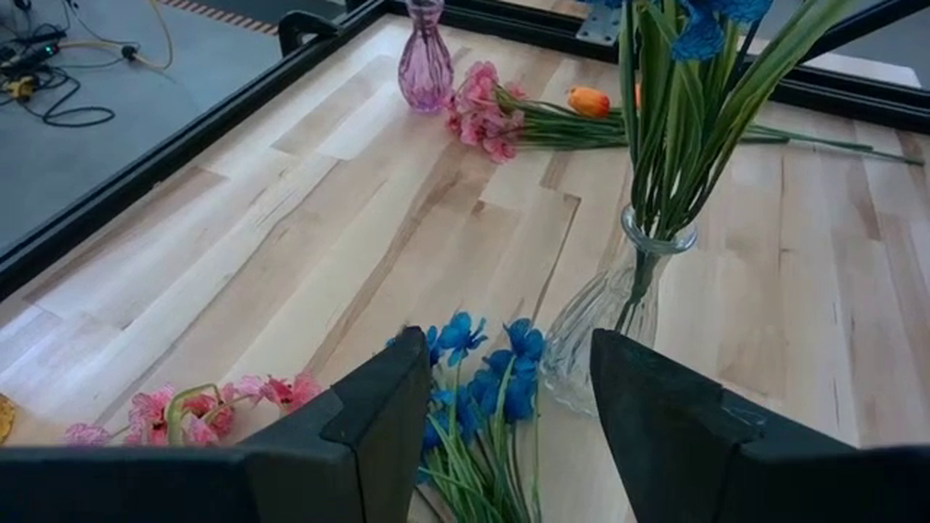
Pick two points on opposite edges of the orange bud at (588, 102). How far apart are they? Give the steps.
Real size ≈ 4.3 cm
Opposite edges: (568, 102), (609, 102)
Size in pixels = 609 − 568 = 41 px
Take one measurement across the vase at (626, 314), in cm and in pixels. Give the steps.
Real size ≈ 5.0 cm
Opposite edges: (583, 288), (655, 332)
Size in pixels = √((655 − 583)² + (332 − 288)²) = 84 px
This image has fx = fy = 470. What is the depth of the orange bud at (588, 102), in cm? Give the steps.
Depth = focal length × real size / size in pixels = 470 × 4.3 / 41 = 49.3 cm
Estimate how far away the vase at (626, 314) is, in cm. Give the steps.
Depth = focal length × real size / size in pixels = 470 × 5.0 / 84 = 28.0 cm
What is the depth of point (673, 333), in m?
0.349
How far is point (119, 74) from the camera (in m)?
2.172
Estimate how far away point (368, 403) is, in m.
0.069
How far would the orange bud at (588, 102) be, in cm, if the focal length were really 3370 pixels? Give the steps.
Depth = focal length × real size / size in pixels = 3370 × 4.3 / 41 = 353.4 cm
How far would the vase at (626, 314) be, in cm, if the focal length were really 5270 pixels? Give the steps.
Depth = focal length × real size / size in pixels = 5270 × 5.0 / 84 = 313.7 cm
